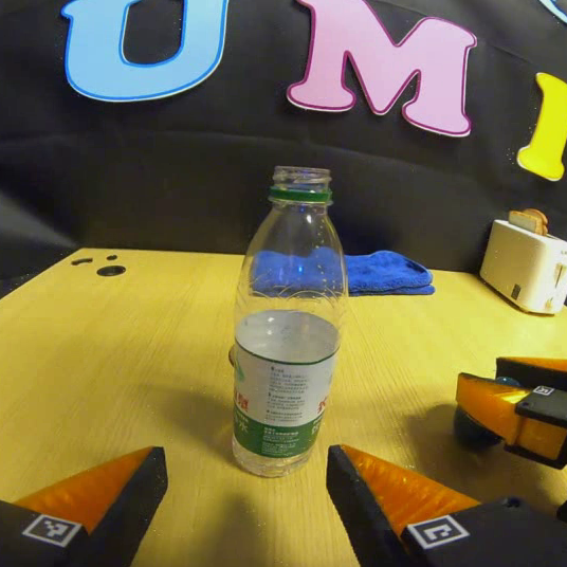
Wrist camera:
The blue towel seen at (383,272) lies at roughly 56.0 centimetres from the camera.
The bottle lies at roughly 16.1 centimetres from the camera.
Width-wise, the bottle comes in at 5.7 centimetres.
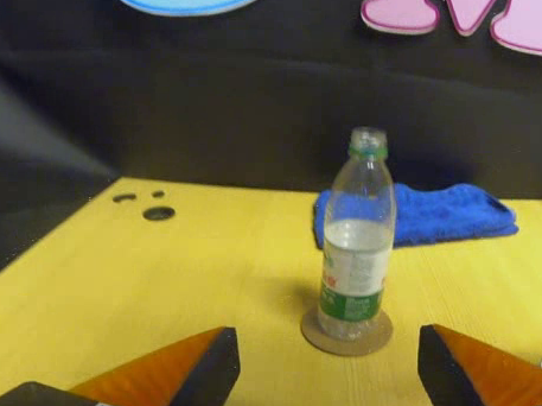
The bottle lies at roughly 13.9 centimetres from the camera.
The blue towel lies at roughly 26.4 centimetres from the camera.
